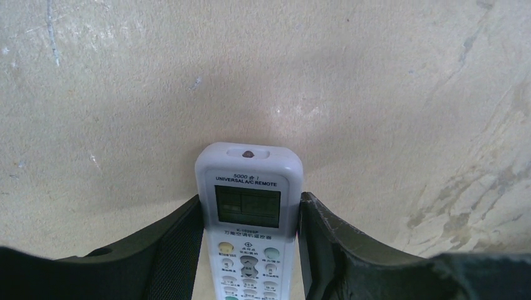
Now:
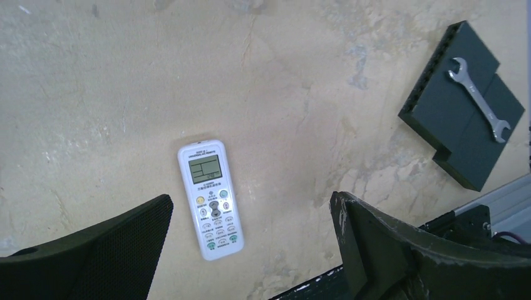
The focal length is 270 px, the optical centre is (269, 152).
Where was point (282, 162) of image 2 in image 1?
[382, 154]
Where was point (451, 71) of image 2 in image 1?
out of view
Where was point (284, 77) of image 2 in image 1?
out of view
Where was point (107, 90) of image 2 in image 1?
out of view
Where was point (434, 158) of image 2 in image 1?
out of view
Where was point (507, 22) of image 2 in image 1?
out of view
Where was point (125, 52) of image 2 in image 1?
out of view
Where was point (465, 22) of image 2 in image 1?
out of view
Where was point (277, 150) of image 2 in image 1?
[381, 133]
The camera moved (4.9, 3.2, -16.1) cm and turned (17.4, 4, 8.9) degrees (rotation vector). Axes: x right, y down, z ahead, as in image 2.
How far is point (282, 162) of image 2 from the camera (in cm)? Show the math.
Match in image 1: (382, 154)
Lens distortion: small
Without the rotation = (382, 154) rotated by (-17.4, -4, -8.9) degrees = (370, 220)
Shift in x = 370 - 282 = 88 px
Pixels from centre = 370 - 269 = 101 px
Depth = (focal length * move right - pixels from centre * move ahead) / shift = (270 * 4.9 - 101 * (-16.1)) / 88 = (1323 - (-1626.1)) / 88 = 2949.1 / 88 = 33.5 cm
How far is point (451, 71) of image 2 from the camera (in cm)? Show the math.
Match in image 1: out of view, so can't triangulate
Depth by eye: about 36.5 cm
